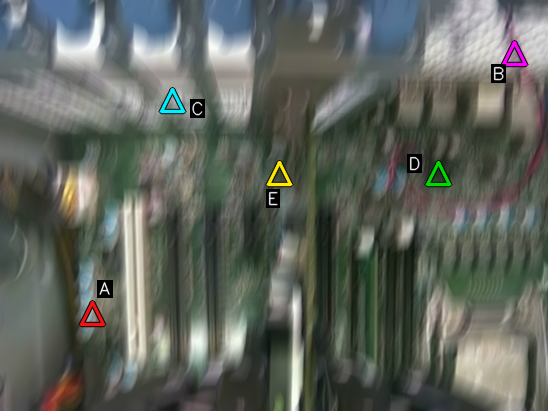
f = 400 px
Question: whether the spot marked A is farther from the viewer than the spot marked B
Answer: Yes

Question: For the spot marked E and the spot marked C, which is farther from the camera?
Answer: That would be the spot marked E.

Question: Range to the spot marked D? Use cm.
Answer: It's about 22.3 cm away.

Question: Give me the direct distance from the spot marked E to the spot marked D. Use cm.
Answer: Straight line: 8.9 cm.

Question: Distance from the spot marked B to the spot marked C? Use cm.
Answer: Close to 11.9 cm.

